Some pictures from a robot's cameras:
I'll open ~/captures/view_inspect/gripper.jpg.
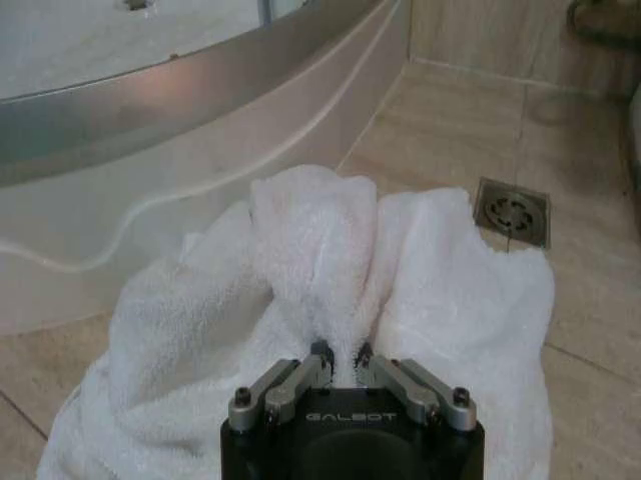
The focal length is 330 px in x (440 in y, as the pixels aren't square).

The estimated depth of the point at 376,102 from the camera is 618 mm.
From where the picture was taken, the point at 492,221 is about 434 mm away.
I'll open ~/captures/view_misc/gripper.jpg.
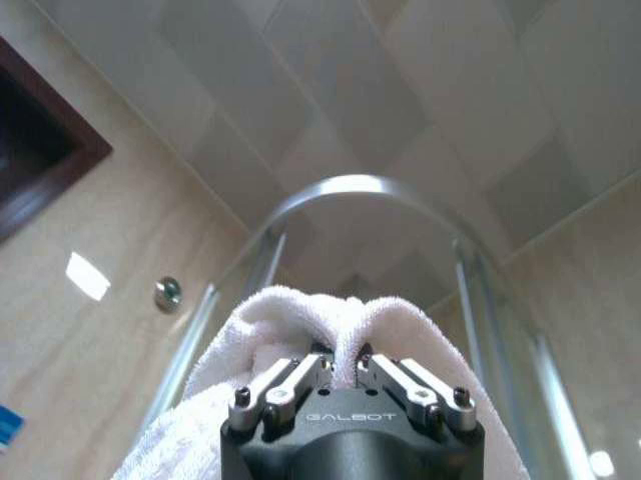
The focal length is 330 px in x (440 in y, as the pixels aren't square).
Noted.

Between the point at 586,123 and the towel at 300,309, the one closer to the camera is the towel at 300,309.
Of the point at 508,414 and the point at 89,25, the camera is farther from the point at 89,25.
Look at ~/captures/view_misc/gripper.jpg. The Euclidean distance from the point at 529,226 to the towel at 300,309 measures 1366 mm.
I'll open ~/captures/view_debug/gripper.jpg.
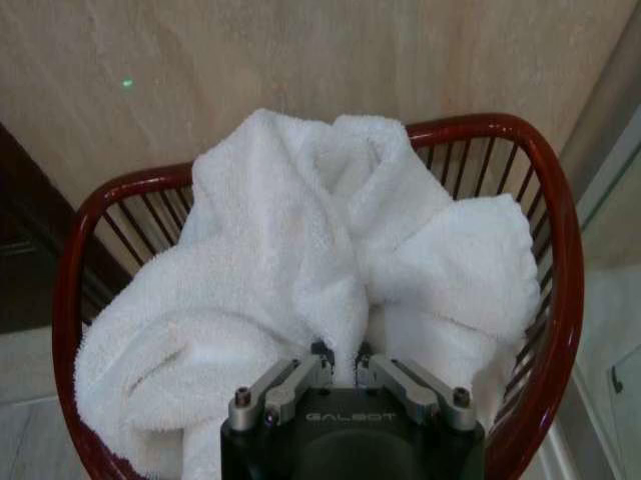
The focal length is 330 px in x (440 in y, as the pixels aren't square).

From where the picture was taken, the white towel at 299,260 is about 205 mm away.
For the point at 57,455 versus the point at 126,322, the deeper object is the point at 57,455.
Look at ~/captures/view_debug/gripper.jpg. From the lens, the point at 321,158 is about 223 mm away.
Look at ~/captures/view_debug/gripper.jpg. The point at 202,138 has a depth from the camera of 260 mm.
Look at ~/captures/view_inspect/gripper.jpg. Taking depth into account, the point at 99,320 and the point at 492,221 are 477 mm apart.
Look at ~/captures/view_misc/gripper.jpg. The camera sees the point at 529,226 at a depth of 1287 mm.
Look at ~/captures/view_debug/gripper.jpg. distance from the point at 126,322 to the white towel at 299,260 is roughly 117 mm
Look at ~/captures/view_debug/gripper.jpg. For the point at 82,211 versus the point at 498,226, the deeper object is the point at 82,211.
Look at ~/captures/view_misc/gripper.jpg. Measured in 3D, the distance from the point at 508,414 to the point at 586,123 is 863 mm.
